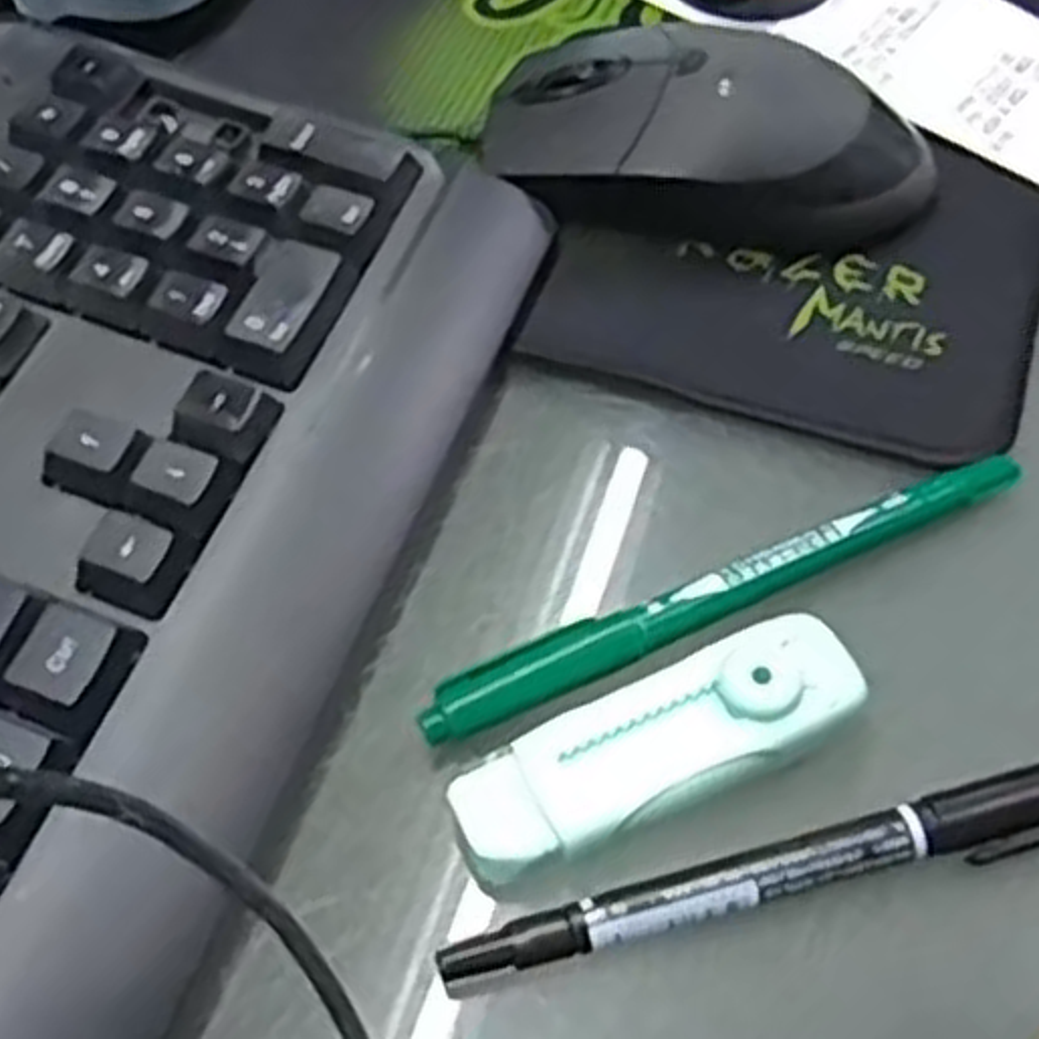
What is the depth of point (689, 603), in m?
0.271
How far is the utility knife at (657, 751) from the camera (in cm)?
25.2
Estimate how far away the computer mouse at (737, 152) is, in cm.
33.7
